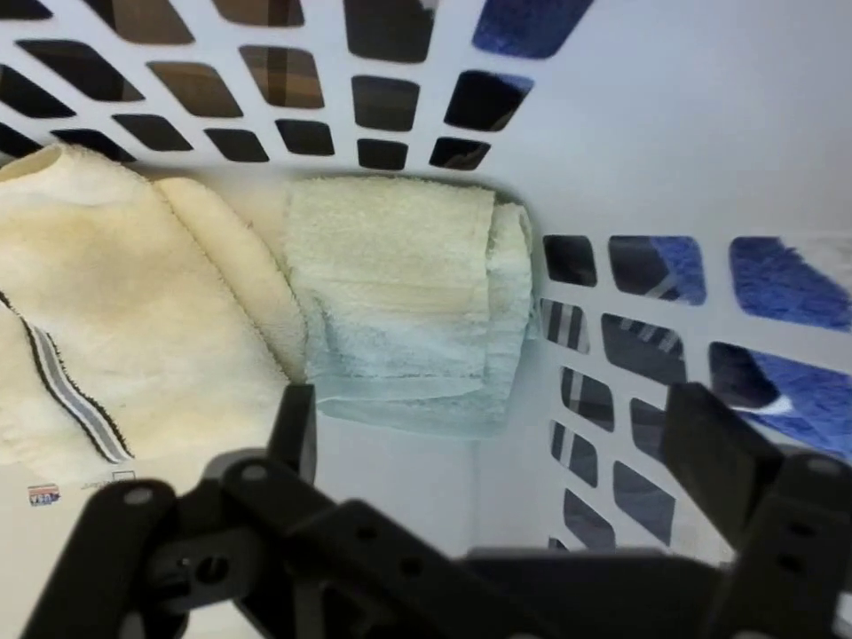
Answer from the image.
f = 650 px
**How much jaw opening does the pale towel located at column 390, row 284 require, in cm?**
Somewhere near 12.0 cm.

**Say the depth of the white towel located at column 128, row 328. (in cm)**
The depth is 31.0 cm.

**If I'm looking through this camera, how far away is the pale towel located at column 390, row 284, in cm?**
About 32.8 cm from the camera.

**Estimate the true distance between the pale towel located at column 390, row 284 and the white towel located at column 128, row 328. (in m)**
roughly 0.128 m

